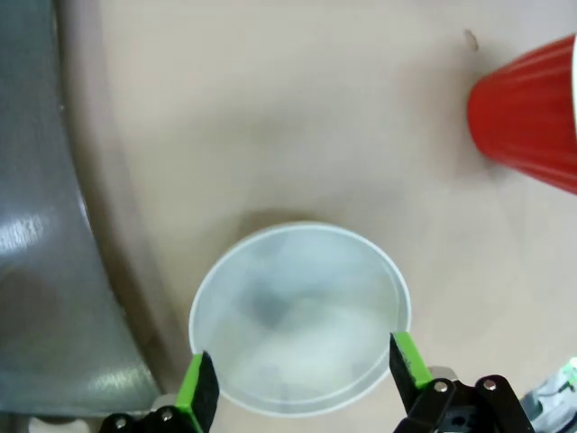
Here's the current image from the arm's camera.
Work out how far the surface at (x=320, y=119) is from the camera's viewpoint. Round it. 18 cm
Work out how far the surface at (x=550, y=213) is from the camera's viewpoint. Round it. 25 cm
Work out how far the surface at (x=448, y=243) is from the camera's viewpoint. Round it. 22 cm
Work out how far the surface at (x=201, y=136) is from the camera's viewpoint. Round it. 17 cm
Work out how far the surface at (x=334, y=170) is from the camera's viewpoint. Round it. 19 cm
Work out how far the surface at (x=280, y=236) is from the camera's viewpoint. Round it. 17 cm
